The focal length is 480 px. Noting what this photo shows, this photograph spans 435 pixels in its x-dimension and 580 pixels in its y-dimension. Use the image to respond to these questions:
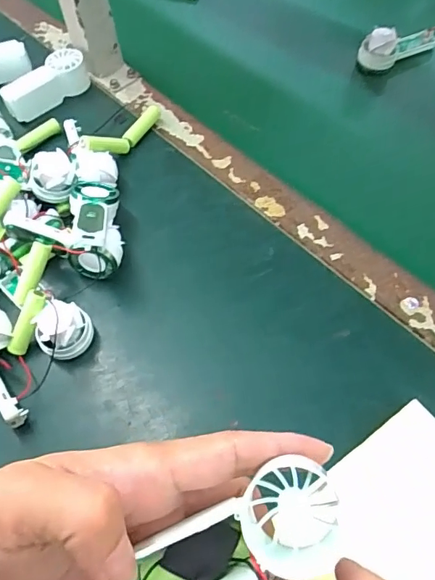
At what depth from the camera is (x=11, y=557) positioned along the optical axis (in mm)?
166

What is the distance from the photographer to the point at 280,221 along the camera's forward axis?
0.427m

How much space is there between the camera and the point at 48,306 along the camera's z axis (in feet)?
1.166

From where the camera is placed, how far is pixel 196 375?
0.376 metres

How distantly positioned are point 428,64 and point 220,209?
0.313m

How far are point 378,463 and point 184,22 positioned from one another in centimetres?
60.0

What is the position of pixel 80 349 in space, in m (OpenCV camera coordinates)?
(-0.104, 0.045, 0.368)

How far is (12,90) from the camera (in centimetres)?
50.4

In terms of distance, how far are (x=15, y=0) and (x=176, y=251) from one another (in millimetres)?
528

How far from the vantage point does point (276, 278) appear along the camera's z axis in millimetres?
399

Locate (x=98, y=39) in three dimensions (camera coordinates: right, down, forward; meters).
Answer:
(-0.134, -0.283, 0.536)

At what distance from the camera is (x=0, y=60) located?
54.5 cm

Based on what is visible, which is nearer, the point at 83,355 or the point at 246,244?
the point at 83,355

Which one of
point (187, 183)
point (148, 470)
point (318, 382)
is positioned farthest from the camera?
point (187, 183)

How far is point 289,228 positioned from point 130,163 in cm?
17.5

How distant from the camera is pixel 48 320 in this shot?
0.351 meters

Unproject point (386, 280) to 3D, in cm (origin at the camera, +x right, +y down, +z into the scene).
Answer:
(13.4, -0.7, 38.8)

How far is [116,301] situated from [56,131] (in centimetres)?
22.2

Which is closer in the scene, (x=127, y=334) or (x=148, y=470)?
(x=148, y=470)

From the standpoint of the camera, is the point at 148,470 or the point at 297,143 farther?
the point at 297,143

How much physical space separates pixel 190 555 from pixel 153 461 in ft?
0.134

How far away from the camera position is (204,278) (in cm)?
40.8

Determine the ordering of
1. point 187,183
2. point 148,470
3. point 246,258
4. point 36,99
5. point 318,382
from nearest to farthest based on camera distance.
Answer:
point 148,470 < point 318,382 < point 246,258 < point 187,183 < point 36,99
